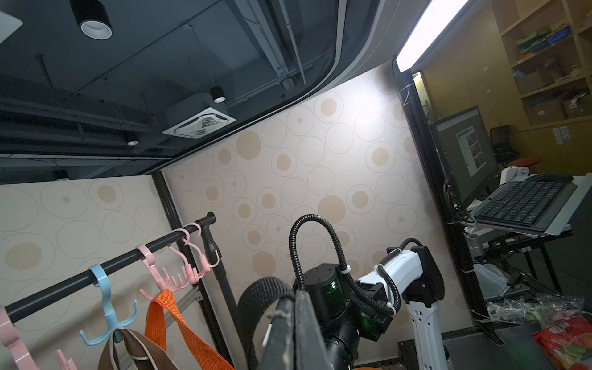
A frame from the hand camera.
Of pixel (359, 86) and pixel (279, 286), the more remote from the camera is pixel (359, 86).
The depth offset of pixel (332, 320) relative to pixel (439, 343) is -6 inches.
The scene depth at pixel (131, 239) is 28 inches.
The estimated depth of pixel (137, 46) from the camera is 100 inches.
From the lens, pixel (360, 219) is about 30 inches away.
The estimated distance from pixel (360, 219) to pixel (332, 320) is 21 inches.
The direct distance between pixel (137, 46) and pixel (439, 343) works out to 142 inches.
